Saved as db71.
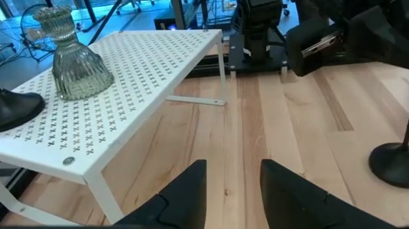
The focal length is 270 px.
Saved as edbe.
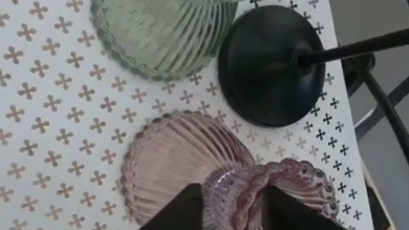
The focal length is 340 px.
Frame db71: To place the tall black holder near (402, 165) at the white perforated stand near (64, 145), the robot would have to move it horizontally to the left in the image.
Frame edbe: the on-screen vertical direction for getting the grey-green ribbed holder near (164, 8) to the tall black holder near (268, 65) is down
